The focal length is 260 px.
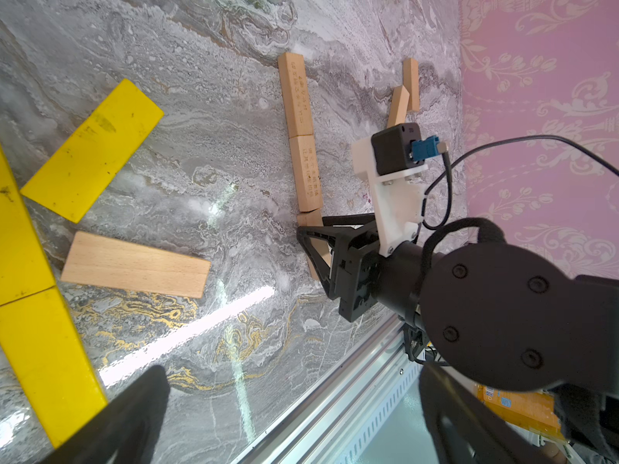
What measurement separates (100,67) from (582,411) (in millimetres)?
337

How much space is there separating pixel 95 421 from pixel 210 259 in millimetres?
163

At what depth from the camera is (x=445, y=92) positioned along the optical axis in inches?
21.88

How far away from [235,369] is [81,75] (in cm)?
24.8

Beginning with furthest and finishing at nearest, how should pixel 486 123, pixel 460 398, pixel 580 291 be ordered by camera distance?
pixel 486 123 → pixel 580 291 → pixel 460 398

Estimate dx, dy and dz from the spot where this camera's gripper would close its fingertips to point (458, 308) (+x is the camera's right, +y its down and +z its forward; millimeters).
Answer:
(74, -16, 29)

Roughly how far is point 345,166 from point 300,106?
0.103 m

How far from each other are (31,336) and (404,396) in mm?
529

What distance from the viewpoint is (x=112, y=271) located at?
16.3 centimetres

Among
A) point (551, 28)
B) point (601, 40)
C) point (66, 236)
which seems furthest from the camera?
point (551, 28)

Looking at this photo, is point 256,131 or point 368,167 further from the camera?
point 256,131

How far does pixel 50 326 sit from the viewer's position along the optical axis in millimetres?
143

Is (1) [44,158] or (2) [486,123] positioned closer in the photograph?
(1) [44,158]

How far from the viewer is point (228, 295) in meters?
0.237

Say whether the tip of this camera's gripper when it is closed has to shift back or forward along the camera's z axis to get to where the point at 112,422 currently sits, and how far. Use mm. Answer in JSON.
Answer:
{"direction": "back", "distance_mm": 30}

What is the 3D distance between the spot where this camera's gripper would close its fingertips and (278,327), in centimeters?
19.3

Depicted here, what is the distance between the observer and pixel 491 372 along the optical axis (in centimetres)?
11.5

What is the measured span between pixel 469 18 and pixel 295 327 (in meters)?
0.759

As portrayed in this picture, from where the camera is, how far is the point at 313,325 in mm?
318

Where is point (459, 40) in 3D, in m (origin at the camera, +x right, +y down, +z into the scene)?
(0.340, -0.410, 0.608)

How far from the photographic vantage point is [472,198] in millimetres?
723

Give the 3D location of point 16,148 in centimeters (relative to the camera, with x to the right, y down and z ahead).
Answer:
(-17.0, -4.5, 13.9)

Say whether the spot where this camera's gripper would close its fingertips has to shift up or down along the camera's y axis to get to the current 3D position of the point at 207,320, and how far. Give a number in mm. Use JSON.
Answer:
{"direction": "down", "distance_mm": 24}

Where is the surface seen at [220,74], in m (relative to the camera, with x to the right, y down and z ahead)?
(-0.078, -0.129, 0.221)

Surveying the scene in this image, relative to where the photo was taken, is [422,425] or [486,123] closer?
[422,425]

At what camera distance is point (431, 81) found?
19.96 inches

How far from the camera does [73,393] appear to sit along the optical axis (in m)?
0.152
